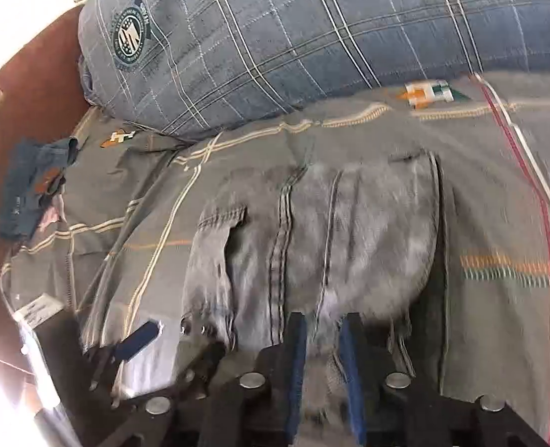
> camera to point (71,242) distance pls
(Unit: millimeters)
480
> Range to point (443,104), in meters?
0.284
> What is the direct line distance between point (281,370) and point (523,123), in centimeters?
30.2
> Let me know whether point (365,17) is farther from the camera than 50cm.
no
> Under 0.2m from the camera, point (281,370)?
yes
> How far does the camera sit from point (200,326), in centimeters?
22.6
